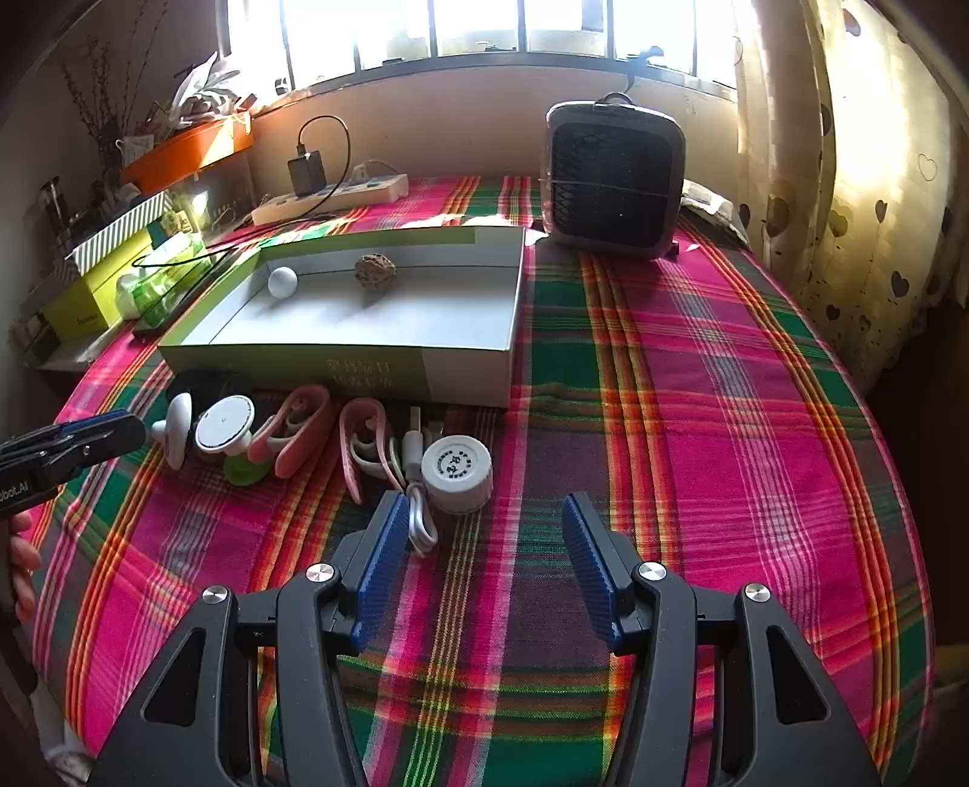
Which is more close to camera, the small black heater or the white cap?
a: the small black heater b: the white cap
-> b
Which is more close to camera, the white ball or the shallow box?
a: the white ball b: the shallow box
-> b
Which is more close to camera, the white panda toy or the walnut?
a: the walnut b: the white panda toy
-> b
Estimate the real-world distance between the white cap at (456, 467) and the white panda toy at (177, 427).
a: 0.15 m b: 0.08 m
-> a
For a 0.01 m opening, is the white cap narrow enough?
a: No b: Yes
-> a
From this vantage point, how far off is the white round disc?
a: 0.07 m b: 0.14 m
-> b
